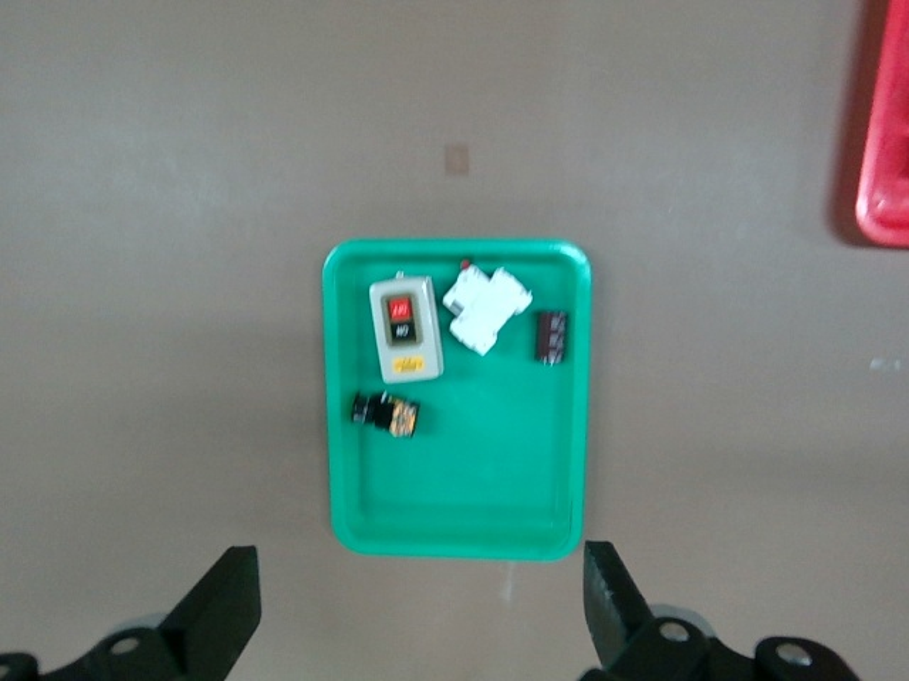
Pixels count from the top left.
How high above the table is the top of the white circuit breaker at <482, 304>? It reaches 0.034 m.
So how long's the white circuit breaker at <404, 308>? Roughly 0.103 m.
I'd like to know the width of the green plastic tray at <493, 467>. I'd say 0.262 m.
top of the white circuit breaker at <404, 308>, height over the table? Its top is 0.052 m up.
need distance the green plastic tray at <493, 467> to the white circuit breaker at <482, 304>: They're about 0.181 m apart.
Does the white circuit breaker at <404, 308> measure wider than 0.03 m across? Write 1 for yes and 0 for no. 1
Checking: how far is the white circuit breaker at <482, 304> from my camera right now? It's roughly 0.533 m from the lens.
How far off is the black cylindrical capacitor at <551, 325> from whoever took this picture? Depth: 0.539 m.
